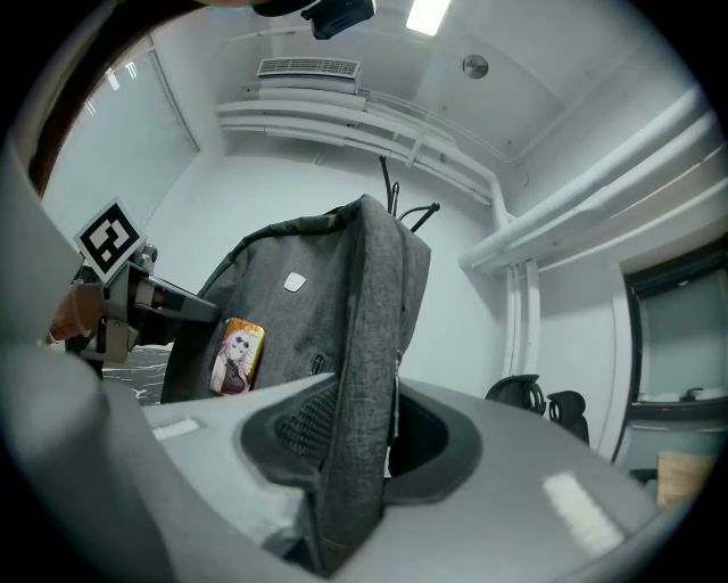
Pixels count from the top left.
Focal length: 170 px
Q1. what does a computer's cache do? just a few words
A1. keeps often-used data quickly accessible

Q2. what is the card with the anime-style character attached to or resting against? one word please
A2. backpack

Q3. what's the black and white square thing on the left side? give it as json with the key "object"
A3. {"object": "fiducial marker"}

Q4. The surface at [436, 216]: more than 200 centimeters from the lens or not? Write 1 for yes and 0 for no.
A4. 0

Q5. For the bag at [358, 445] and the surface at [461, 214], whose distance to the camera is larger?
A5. the surface at [461, 214]

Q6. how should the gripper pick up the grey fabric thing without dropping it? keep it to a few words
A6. grip the top firmly, lift slowly

